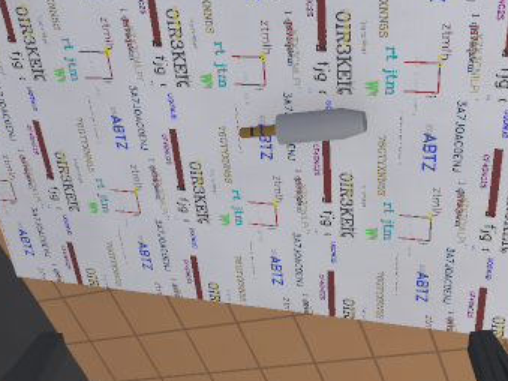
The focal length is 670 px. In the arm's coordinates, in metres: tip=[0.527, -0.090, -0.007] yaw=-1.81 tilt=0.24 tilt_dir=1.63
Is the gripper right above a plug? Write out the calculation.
Plug: pixel (312, 126)
Spot straight below the gripper: (348, 133)
Gap right in the picture ~ -0.012 m
Gap up in the picture ~ 0.001 m
Picture right, in the arm's axes = (cos(yaw), sin(yaw)) = (cos(-1.81), sin(-1.81)) = (-0.237, -0.972)
Picture up, in the arm's axes = (-sin(yaw), cos(yaw)) = (0.972, -0.237)
Move = gap right * picture right + gap up * picture up = -0.012 * (-0.237, -0.972) + 0.001 * (0.972, -0.237) = (0.004, 0.011) m
Goal = tip + move = (0.527, -0.090) + (0.004, 0.011) = (0.531, -0.079) m
Length of the move = sqrt(0.004**2 + 0.011**2) = 0.012 m
Lined up (within 0.02 m)? 0.012 < 0.02, so yes
